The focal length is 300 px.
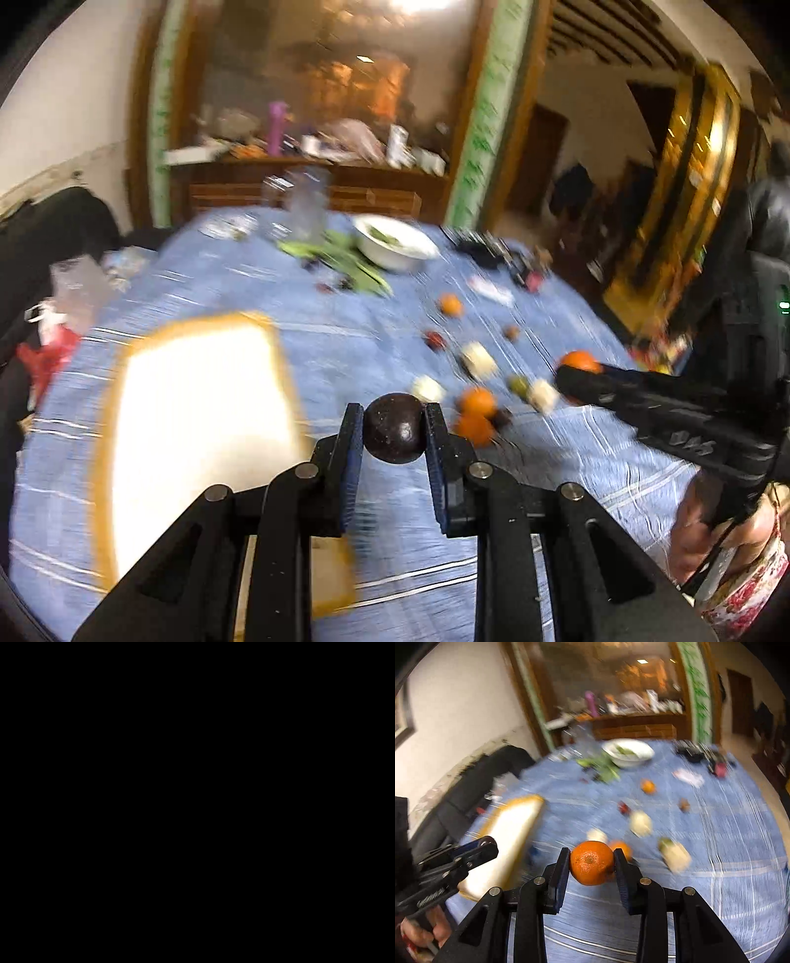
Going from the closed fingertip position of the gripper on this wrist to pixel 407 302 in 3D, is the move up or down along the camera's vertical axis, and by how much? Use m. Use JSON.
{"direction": "up", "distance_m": 0.080}

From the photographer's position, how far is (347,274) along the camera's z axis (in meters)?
0.49

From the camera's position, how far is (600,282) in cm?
246.9

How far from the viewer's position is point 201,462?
20.9 cm

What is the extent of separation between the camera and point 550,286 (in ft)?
2.01

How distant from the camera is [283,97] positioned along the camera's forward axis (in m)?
0.96

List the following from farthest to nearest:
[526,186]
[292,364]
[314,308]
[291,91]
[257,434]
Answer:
[526,186] → [291,91] → [314,308] → [292,364] → [257,434]

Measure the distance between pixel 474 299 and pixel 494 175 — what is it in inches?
41.26

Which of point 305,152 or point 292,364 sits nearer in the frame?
point 292,364

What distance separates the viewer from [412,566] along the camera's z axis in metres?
0.18

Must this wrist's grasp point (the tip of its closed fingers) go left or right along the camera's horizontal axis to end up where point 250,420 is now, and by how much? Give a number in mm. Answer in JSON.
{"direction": "left", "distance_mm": 135}

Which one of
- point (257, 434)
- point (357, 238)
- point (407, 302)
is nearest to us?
point (257, 434)

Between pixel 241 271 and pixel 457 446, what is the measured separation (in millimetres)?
461

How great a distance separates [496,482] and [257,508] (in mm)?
65

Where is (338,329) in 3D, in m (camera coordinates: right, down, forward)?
(-0.068, -0.004, 0.376)

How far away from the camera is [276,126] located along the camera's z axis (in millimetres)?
898

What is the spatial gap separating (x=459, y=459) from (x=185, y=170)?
1413 millimetres

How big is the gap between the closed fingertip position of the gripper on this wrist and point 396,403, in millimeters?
16

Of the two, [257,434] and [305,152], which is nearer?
[257,434]

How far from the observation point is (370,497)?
222mm

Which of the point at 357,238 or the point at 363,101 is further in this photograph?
the point at 363,101

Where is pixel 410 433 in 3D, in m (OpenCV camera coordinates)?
(0.007, 0.038, 0.111)

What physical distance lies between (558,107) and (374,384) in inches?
171.61

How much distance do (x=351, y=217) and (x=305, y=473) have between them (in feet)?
2.31

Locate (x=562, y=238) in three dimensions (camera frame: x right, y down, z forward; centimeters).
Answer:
(212.2, -117.6, 323.2)

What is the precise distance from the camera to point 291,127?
3.333 feet

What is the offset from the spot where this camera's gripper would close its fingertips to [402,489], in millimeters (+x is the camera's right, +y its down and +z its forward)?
(8, 97, 100)
